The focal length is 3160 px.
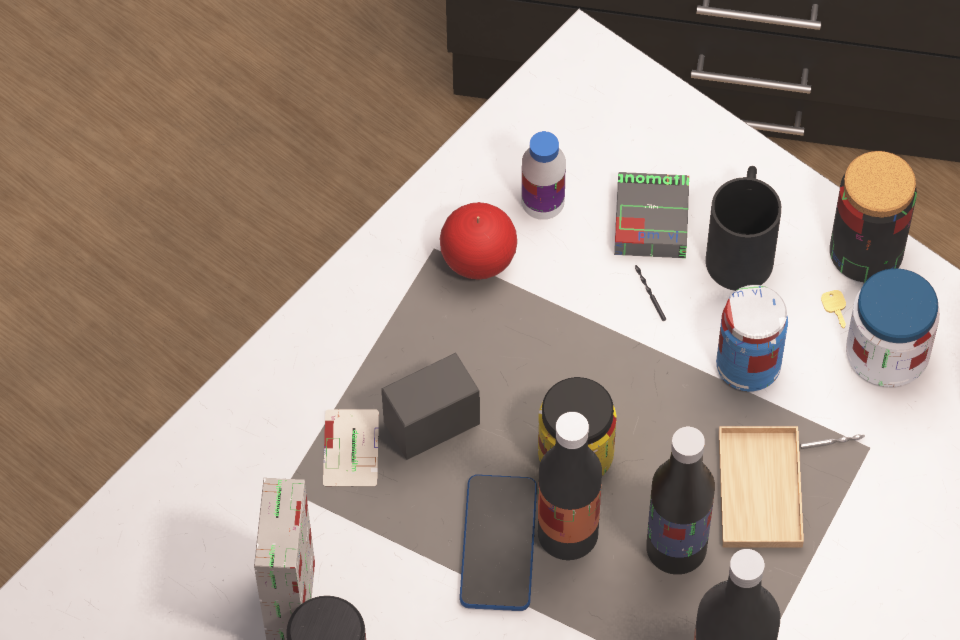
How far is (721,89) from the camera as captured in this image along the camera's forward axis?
435.6 cm

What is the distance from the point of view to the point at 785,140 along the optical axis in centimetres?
445.4

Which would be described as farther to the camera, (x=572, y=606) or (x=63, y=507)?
(x=63, y=507)

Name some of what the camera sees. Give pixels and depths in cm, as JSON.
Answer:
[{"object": "bottle", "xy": [543, 177], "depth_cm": 322.9}, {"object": "jar", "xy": [752, 338], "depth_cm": 310.1}]

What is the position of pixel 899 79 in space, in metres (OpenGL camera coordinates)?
(0.557, 0.320, -4.201)

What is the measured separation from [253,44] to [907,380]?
1.61m

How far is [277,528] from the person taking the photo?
2923mm

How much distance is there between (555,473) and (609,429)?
0.13m

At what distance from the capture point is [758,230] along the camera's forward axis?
326.9cm

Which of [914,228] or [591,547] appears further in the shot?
[914,228]

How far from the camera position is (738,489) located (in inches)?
123.72

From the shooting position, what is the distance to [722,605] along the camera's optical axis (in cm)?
283.6

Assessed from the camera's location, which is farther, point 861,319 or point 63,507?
point 63,507

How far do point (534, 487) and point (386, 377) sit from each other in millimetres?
197

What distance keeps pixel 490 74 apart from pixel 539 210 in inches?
45.58

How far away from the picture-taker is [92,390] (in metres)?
4.27

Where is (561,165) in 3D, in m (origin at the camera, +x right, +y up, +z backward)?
(0.083, 0.158, -3.232)

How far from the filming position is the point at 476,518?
122.97 inches
